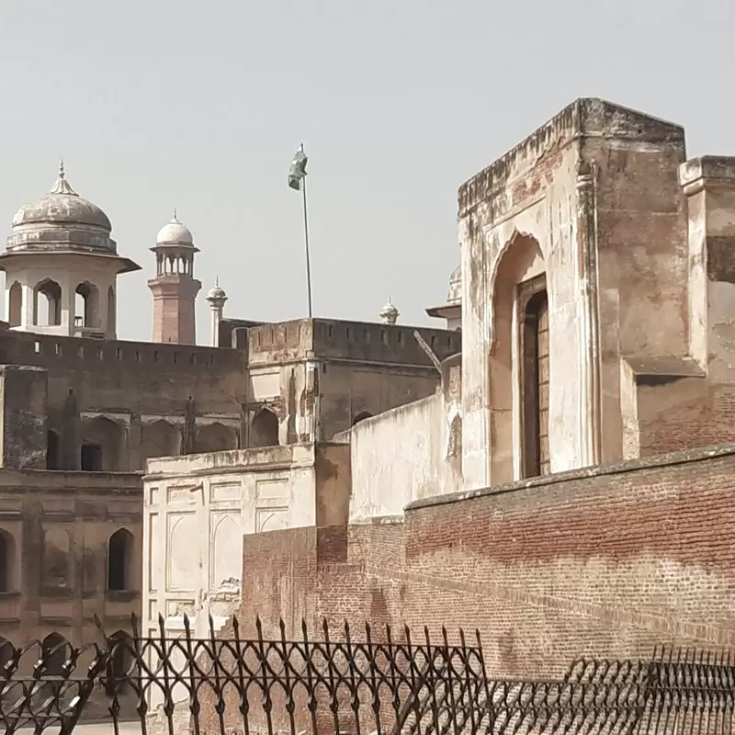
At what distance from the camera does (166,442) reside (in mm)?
38188

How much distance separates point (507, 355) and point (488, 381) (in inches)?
11.6

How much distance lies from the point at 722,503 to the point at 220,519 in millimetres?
14646

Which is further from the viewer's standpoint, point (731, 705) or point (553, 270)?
point (553, 270)

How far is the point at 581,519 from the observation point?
12047 millimetres

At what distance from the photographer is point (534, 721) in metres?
8.72

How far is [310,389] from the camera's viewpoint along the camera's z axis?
36.9 meters

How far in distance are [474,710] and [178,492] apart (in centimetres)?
1735

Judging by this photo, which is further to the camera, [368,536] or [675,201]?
[368,536]

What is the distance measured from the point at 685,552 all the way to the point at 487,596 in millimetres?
3227

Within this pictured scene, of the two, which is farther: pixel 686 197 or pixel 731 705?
pixel 686 197

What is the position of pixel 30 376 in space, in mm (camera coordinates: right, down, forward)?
(-6380, 165, 35094)

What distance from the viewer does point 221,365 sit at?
38812 millimetres

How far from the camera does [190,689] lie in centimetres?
688

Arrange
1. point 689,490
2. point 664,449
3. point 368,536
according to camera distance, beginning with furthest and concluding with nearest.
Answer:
1. point 368,536
2. point 664,449
3. point 689,490

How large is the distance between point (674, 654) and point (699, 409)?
11.8 feet

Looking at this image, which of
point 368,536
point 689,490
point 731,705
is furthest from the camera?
point 368,536

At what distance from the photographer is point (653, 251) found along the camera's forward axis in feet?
46.4

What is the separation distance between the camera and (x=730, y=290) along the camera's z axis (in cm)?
1394

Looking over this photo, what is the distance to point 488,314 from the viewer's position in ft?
54.4

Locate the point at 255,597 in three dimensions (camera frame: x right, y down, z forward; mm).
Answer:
(-1220, 2516, 20250)

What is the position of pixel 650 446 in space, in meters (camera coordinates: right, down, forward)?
(2.10, 0.59, 13.74)

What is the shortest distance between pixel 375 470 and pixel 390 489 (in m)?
0.60
